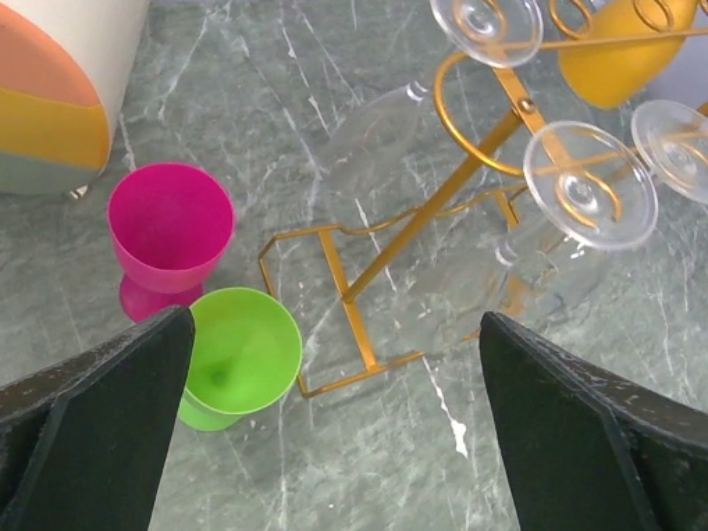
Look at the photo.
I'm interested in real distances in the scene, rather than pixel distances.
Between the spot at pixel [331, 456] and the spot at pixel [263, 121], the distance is 14.5 inches.
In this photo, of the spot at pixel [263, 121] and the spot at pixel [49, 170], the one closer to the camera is the spot at pixel [49, 170].
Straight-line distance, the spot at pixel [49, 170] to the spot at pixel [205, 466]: 11.1 inches.
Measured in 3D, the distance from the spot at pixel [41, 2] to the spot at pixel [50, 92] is 2.3 inches.
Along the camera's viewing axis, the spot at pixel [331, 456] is 20.1 inches out.
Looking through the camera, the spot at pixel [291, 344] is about 14.8 inches away.
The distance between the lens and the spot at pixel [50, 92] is 13.7 inches.
